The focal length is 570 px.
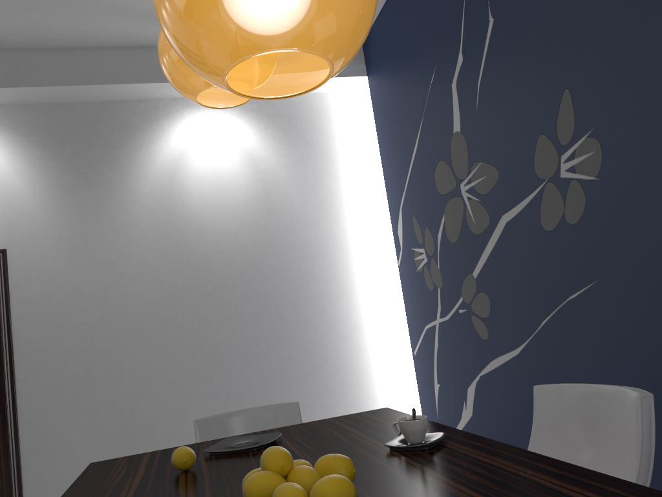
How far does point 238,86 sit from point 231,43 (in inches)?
8.4

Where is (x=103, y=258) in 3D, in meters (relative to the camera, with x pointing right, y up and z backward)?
(-1.77, -0.08, -4.46)

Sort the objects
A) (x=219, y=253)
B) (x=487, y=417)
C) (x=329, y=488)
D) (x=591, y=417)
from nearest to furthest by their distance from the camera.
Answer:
(x=329, y=488)
(x=591, y=417)
(x=487, y=417)
(x=219, y=253)

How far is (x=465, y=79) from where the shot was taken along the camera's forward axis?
11.0 ft

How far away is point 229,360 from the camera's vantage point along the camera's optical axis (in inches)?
179

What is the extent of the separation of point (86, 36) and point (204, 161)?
4.11ft

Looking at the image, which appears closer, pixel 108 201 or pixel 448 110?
pixel 448 110

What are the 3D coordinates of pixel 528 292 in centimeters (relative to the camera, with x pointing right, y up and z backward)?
(102, -22, -295)

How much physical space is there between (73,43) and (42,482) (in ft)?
10.6

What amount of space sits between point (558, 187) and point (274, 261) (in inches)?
104

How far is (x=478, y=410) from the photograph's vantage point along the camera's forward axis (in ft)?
11.9

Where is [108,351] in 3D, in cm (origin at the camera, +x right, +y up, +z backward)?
(-169, -78, -436)

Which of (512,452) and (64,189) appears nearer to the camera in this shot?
(512,452)

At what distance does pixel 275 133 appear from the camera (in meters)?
4.96

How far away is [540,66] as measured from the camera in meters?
2.66

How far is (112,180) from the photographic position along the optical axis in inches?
180

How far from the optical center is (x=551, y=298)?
2.77m

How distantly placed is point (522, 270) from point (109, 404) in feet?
10.3

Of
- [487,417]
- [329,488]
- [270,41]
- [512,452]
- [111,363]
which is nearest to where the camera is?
[270,41]

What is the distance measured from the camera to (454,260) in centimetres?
372

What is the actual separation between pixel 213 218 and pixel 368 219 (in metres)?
1.33

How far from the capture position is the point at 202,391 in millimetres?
4470
